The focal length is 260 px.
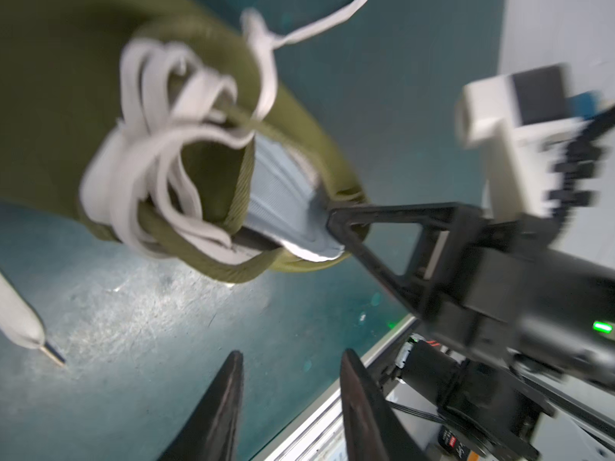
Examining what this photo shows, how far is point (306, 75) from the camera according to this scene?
18.8 cm

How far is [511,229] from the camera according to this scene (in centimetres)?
12.9

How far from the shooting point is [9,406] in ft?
0.40

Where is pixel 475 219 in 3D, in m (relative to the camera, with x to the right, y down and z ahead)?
(0.086, -0.005, 0.139)

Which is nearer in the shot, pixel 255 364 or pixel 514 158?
pixel 514 158

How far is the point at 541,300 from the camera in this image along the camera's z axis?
128mm

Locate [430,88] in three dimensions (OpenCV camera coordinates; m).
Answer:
(0.135, -0.148, 0.292)

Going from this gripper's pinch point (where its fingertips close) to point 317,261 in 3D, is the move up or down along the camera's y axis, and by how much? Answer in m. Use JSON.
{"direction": "up", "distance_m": 0.028}

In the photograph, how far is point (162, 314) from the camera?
0.16 m

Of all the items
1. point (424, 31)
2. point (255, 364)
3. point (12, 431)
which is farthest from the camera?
point (424, 31)

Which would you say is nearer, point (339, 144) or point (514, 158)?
point (514, 158)

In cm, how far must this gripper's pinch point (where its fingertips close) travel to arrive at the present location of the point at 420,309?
9.0

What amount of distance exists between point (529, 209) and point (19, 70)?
24.5 centimetres

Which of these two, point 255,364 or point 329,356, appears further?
point 329,356

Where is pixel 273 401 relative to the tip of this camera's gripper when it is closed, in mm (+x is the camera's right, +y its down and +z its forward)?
(-27, 105, 153)

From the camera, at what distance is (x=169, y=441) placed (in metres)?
0.19

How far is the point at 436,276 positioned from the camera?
14.7cm

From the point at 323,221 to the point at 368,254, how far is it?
38 millimetres

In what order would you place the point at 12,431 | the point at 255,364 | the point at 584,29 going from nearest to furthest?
the point at 12,431 → the point at 255,364 → the point at 584,29

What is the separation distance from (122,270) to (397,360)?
0.37 metres

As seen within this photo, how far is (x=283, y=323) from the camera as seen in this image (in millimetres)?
233

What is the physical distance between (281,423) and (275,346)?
93 mm

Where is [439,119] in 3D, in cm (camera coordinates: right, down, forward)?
(15.7, -12.6, 31.9)

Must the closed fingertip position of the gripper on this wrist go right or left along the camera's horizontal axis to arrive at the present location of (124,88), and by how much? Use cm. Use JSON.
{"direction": "left", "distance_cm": 5.5}

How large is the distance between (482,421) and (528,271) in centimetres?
26.1

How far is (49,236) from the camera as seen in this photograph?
11.8 cm

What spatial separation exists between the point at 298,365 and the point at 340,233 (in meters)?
0.15
